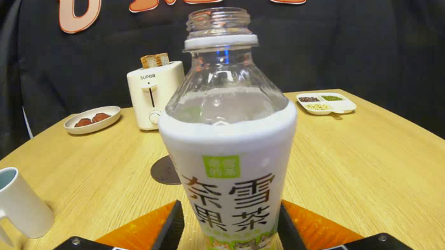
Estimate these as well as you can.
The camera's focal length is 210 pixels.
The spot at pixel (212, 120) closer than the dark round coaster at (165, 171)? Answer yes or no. Yes
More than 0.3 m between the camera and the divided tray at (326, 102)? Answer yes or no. Yes
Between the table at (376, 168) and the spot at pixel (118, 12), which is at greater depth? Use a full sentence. Between the table at (376, 168) and the spot at pixel (118, 12), the more distant from the lens is the spot at pixel (118, 12).
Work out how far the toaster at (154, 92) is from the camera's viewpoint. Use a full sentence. The depth of the toaster at (154, 92) is 0.456 m.
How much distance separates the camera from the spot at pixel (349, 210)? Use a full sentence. The spot at pixel (349, 210) has a depth from the camera of 0.190 m.
